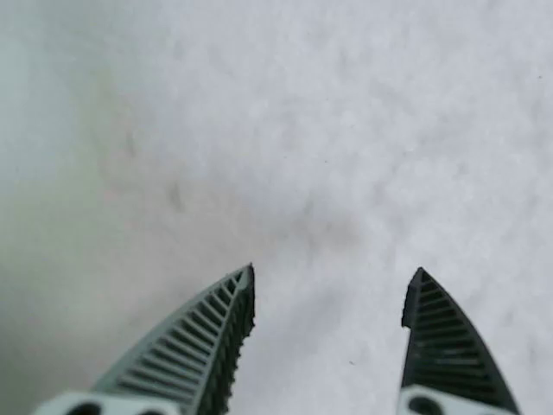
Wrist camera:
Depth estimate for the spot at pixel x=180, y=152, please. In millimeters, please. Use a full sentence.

Seen from the camera, the spot at pixel x=180, y=152 lies at a depth of 151 mm.

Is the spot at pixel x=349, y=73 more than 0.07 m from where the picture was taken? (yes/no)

Yes

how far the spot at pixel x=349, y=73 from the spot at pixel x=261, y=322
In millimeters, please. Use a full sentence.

The estimated distance from the spot at pixel x=261, y=322 to the spot at pixel x=349, y=73 is 99 mm.

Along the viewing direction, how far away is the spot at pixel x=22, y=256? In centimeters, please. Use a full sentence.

In camera coordinates, the spot at pixel x=22, y=256 has a depth of 16 cm.

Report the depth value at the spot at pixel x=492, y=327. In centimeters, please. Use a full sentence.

Seen from the camera, the spot at pixel x=492, y=327 lies at a depth of 14 cm.

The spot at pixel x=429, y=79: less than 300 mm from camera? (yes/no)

Yes

